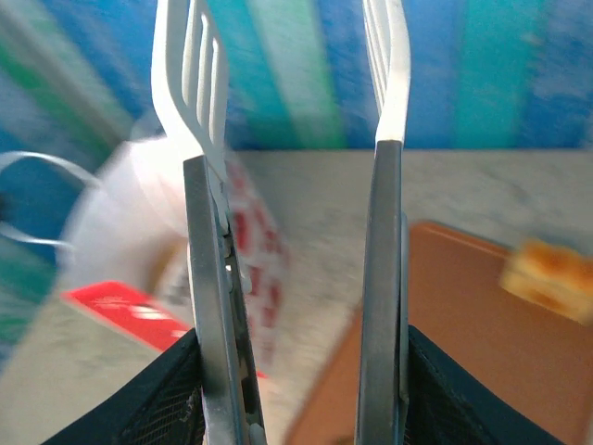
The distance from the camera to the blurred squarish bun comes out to 39.7 cm.
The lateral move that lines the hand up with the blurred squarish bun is 27.2 cm right.
